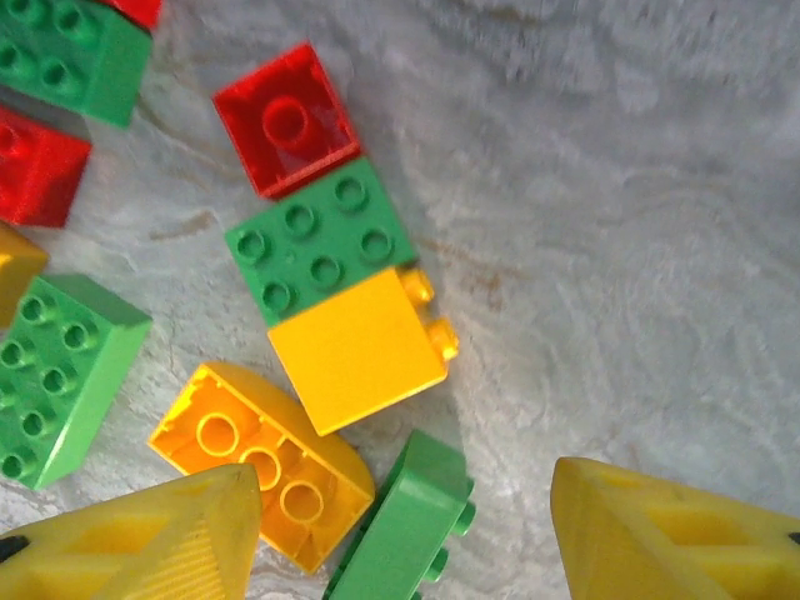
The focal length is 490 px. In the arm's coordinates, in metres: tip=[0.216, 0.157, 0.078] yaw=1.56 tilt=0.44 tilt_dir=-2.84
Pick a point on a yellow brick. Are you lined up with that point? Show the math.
Yellow brick: at (356, 350)
Where the gripper would land: (434, 404)
Gap right in the image ≈ -0.016 m
Gap up in the image ≈ 0.022 m
Image right, in the arm's axes = (cos(yaw), sin(yaw)) = (cos(1.56), sin(1.56)) = (0.011, 1.000)
Image up, in the arm's axes = (-sin(yaw), cos(yaw)) = (-1.000, 0.011)
Move = gap right × image right + gap up × image up = -0.016 × (0.011, 1.000) + 0.022 × (-1.000, 0.011) = (-0.022, -0.016) m
Target = tip + move = (0.216, 0.157) + (-0.022, -0.016) = (0.194, 0.141) m
Length of the move = √((-0.022)² + (-0.016)²) = 0.027 m
Lined up (within 0.02 m)? 0.027 ≥ 0.02, so no
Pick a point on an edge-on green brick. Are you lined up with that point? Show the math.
Edge-on green brick: at (406, 519)
Where the gripper would land: (434, 404)
Gap right in the image ≈ -0.006 m
Gap up in the image ≈ -0.025 m
Image right, in the arm's axes = (cos(yaw), sin(yaw)) = (cos(1.56), sin(1.56)) = (0.011, 1.000)
Image up, in the arm's axes = (-sin(yaw), cos(yaw)) = (-1.000, 0.011)
Move = gap right × image right + gap up × image up = -0.006 × (0.011, 1.000) + (-0.025) × (-1.000, 0.011) = (0.025, -0.006) m
Target = tip + move = (0.216, 0.157) + (0.025, -0.006) = (0.241, 0.151) m
Length of the move = √(0.025² + (-0.006)²) = 0.026 m
Lined up (within 0.02 m)? 0.026 ≥ 0.02, so no
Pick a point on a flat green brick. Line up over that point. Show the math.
Flat green brick: at (319, 248)
Where the gripper would land: (434, 404)
Gap right in the image ≈ -0.030 m
Gap up in the image ≈ 0.050 m
Image right, in the arm's axes = (cos(yaw), sin(yaw)) = (cos(1.56), sin(1.56)) = (0.011, 1.000)
Image up, in the arm's axes = (-sin(yaw), cos(yaw)) = (-1.000, 0.011)
Move = gap right × image right + gap up × image up = -0.030 × (0.011, 1.000) + 0.050 × (-1.000, 0.011) = (-0.050, -0.029) m
Target = tip + move = (0.216, 0.157) + (-0.050, -0.029) = (0.166, 0.128) m
Length of the move = √((-0.050)² + (-0.029)²) = 0.058 m
Already lined up (within 0.02 m)? 0.058 ≥ 0.02, so no
